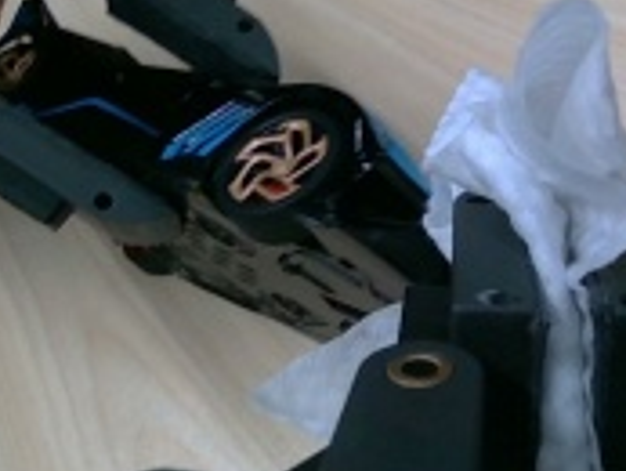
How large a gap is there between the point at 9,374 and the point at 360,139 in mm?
157

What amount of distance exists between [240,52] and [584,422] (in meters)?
0.102

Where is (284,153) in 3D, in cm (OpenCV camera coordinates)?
(-0.4, -1.3, 12.4)

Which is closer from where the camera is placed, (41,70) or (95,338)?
(41,70)

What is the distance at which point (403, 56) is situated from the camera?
0.231m

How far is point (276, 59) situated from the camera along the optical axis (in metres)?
0.157

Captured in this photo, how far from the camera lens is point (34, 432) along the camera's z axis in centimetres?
21.2

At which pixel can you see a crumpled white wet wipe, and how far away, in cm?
(559, 157), 9.0 cm

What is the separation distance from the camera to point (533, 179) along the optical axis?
0.300 ft

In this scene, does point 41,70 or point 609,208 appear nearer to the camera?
point 609,208

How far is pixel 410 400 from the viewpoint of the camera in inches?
2.60

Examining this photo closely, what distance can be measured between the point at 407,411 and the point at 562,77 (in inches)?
2.01

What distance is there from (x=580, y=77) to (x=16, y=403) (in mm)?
178

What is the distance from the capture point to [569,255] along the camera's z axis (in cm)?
8.9

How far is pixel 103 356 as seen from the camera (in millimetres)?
216

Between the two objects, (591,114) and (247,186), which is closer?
(591,114)

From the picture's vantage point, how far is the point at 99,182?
147mm

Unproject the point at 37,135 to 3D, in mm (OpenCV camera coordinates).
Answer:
(-47, -18, 147)
